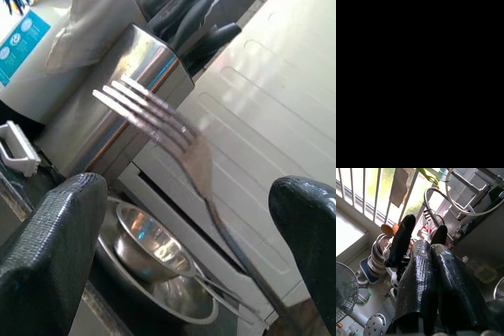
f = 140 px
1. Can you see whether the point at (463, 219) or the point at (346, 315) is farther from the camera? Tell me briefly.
The point at (346, 315).
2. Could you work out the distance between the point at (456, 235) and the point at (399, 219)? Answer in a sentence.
It comes to 47 centimeters.
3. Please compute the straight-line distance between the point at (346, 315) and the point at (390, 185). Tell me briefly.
Roughly 82 centimeters in a straight line.
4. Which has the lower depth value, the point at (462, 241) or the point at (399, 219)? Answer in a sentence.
It's the point at (462, 241).
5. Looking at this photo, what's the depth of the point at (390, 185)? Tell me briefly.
86 centimeters or so.
